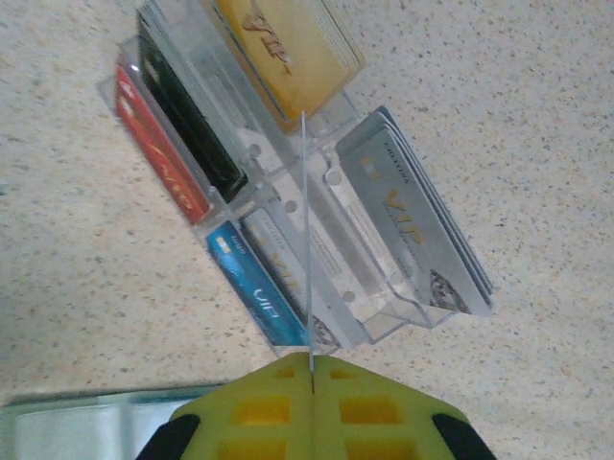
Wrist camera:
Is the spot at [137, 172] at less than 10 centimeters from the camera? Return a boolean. False
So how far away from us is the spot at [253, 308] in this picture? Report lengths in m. About 0.243 meters from the camera.
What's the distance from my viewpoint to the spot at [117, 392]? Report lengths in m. Estimated at 0.246 meters.
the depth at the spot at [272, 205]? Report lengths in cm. The spot at [272, 205] sits about 18.6 centimeters away.
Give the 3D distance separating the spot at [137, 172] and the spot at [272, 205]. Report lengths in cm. Estimated: 11.4 centimeters.
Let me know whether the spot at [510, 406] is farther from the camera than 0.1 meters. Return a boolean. True
